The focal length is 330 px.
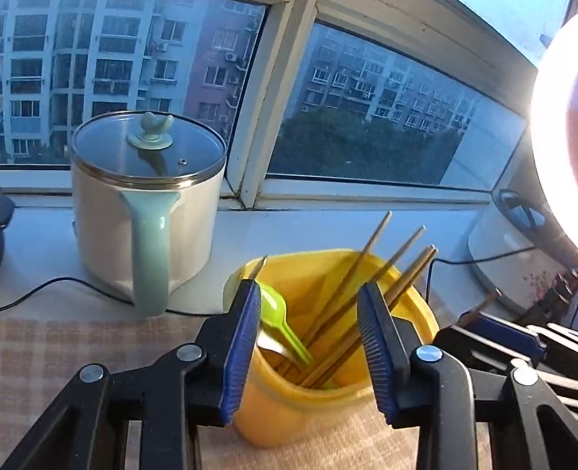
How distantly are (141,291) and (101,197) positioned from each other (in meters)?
0.09

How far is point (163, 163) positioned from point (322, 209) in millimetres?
369

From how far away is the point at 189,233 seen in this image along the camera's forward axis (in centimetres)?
31.0

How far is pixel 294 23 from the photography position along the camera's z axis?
14.76 inches

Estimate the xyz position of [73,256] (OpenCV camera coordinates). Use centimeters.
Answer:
(-26.1, 3.1, 34.1)

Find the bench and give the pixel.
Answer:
(9,383)

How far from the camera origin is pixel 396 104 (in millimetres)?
589

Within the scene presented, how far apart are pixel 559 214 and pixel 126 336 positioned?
16.59 inches

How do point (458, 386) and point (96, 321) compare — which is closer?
point (458, 386)

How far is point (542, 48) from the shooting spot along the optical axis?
0.64 metres

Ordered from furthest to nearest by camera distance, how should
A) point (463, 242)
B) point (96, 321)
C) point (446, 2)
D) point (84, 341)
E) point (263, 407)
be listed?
point (463, 242)
point (446, 2)
point (96, 321)
point (84, 341)
point (263, 407)

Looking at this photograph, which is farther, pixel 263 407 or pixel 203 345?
pixel 263 407

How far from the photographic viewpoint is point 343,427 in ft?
0.91

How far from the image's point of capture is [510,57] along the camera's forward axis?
1.733ft

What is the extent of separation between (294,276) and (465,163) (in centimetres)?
76.2

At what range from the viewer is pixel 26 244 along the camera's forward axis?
321 millimetres

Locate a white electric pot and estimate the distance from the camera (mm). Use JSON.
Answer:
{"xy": [146, 211], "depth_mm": 244}

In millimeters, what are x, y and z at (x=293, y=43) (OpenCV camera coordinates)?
(3, -252, 389)

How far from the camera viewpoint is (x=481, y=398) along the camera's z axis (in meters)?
0.06
